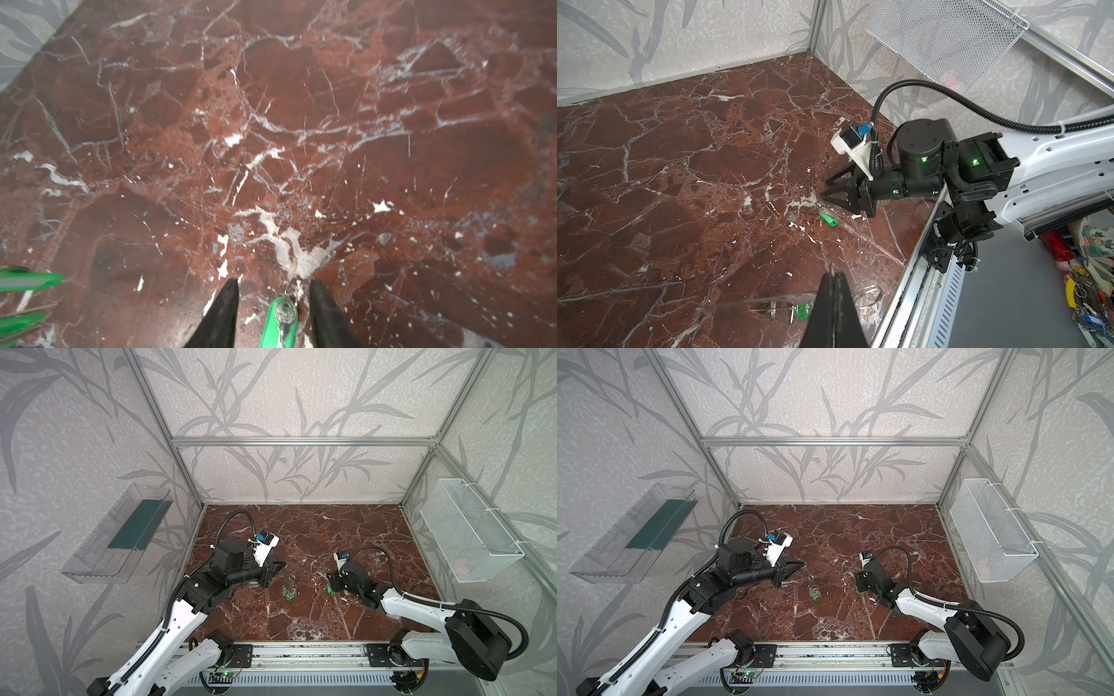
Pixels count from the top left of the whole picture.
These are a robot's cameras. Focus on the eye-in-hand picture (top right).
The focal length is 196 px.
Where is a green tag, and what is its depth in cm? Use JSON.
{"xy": [827, 215], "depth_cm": 44.2}
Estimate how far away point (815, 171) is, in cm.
49.7
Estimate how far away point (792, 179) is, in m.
0.465
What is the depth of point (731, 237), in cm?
35.7
